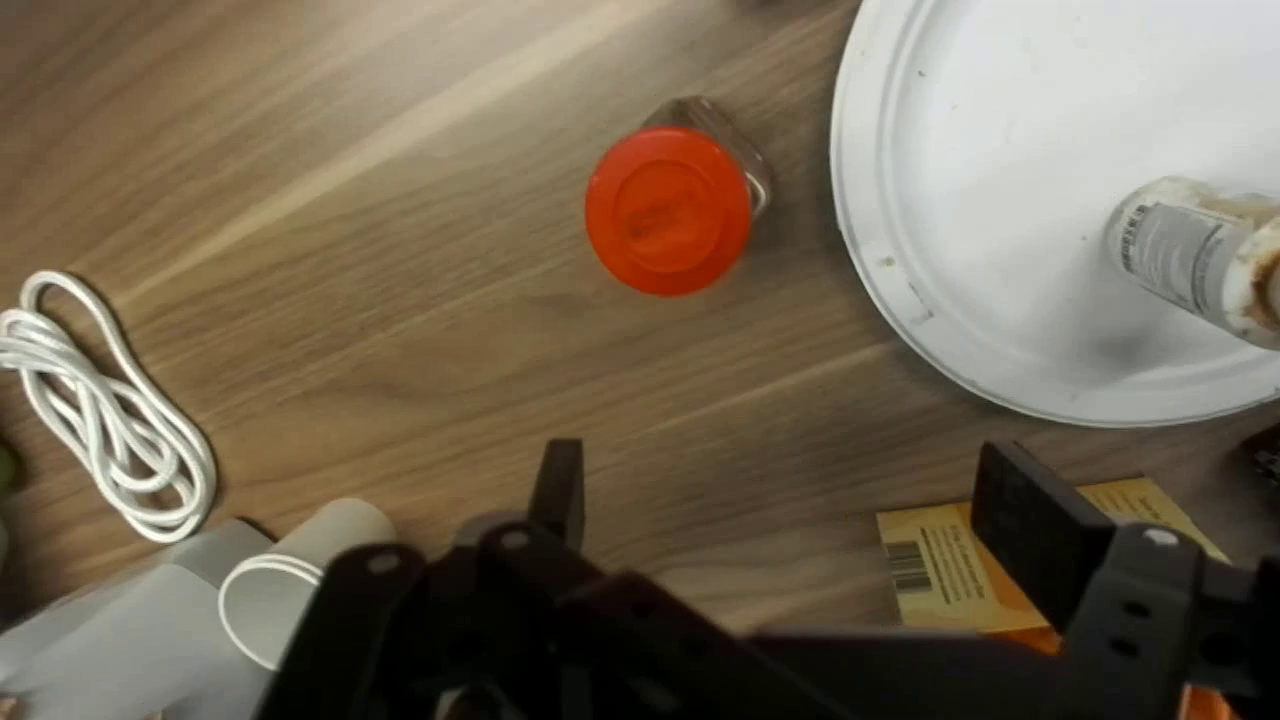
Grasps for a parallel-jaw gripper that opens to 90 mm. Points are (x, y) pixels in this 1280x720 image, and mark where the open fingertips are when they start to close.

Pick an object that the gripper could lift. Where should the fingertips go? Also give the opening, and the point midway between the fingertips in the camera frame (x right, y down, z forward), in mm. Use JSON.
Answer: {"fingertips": [[594, 122], [763, 267]], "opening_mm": 65, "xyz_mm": [11, -50, 216]}

